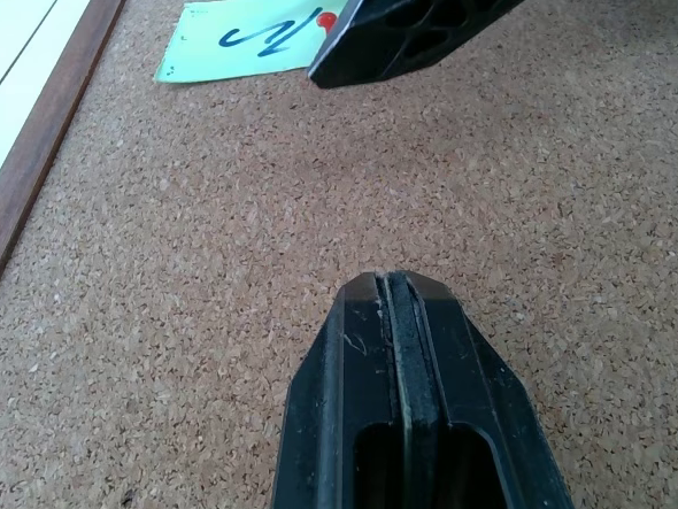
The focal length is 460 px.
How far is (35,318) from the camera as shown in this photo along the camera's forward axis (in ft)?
0.40

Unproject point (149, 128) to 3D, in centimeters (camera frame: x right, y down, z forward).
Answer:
(-6.5, -4.4, 15.6)

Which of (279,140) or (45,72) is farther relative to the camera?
(45,72)

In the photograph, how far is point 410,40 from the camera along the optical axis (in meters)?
0.10

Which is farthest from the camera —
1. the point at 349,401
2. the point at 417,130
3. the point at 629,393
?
the point at 417,130

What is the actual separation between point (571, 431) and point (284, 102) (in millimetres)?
123

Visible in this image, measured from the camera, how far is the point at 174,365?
0.11 m

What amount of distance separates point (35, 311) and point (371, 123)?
109mm

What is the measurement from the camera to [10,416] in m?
0.11

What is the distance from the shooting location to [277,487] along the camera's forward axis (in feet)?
0.18

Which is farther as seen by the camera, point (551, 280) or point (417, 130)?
point (417, 130)

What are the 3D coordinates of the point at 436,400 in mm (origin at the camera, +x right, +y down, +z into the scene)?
(13, 20, 62)

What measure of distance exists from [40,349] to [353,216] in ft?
0.29

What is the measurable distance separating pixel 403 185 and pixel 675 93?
0.08 m

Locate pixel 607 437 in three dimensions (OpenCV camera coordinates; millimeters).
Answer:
(51, 35, 84)

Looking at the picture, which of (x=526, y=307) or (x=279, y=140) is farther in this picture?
(x=279, y=140)

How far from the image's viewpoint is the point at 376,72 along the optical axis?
112 millimetres

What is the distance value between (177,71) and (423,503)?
0.17m

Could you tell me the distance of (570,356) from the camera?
3.65 inches

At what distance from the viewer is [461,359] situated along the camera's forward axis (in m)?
0.07

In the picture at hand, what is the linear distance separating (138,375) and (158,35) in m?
0.15

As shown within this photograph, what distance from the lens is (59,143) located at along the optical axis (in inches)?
6.32

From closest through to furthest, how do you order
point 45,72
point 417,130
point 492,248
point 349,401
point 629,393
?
point 349,401
point 629,393
point 492,248
point 417,130
point 45,72
